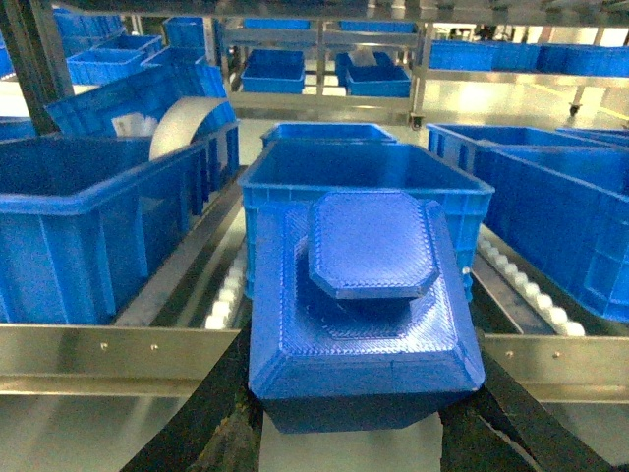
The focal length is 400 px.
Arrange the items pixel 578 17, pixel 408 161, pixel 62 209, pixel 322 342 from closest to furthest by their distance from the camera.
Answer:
1. pixel 322 342
2. pixel 62 209
3. pixel 408 161
4. pixel 578 17

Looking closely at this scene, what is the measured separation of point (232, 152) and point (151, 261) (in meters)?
0.67

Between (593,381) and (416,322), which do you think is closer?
(416,322)

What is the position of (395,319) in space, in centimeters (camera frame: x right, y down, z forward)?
(1.2, 1.3, 6.8)

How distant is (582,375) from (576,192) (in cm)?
25.1

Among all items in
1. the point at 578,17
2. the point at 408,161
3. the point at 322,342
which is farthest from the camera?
the point at 578,17

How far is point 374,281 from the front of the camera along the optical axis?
0.06 meters

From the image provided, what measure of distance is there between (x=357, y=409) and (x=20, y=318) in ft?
1.71

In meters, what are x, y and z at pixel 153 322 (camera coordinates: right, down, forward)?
(-0.197, 0.089, 0.464)

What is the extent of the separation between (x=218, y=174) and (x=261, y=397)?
1014 mm

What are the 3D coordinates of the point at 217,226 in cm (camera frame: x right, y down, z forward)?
(-20.6, -3.7, 78.3)

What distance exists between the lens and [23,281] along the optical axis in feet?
1.41

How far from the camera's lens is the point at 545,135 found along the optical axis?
3.893 feet

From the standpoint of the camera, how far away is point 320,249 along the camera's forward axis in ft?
0.21

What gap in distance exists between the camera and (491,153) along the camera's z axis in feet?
2.75

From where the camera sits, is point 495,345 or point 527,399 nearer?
point 527,399

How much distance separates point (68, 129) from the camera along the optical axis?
0.87m

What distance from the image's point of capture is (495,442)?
6.5 cm

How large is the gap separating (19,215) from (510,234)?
760 millimetres

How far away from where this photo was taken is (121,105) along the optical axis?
86.5cm

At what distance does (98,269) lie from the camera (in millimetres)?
452

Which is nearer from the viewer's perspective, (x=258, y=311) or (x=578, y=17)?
(x=258, y=311)
